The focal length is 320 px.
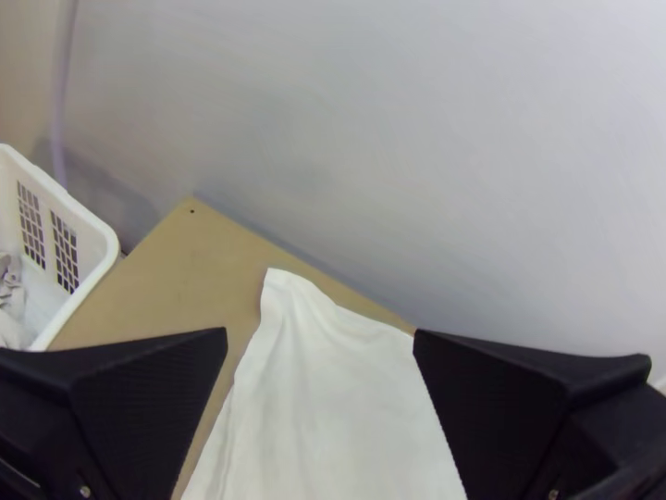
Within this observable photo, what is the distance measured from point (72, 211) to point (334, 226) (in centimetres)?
41.5

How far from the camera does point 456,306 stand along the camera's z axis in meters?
0.554

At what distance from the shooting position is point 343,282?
0.578 metres

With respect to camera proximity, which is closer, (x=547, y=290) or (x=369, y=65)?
(x=369, y=65)

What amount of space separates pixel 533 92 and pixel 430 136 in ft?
0.512

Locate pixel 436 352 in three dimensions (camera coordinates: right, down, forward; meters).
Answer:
(0.033, 0.032, 0.093)

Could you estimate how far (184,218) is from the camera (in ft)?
1.440

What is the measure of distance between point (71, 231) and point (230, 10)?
397 millimetres

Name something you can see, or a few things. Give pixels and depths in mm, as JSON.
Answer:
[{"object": "white basket", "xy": [96, 245], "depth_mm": 369}, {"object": "white cloth", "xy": [333, 397], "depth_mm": 373}]

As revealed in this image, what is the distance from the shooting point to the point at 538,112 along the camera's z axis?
1.054 feet

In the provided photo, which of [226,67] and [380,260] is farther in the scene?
[380,260]

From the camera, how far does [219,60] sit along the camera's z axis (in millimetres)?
371

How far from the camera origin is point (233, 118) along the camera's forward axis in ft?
1.407

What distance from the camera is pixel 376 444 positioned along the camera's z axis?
0.352 m

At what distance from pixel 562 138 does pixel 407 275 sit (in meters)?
0.339

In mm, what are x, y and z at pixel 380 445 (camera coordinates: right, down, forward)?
(64, 251, 354)

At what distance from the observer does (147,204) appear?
574 millimetres

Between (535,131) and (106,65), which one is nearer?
(535,131)
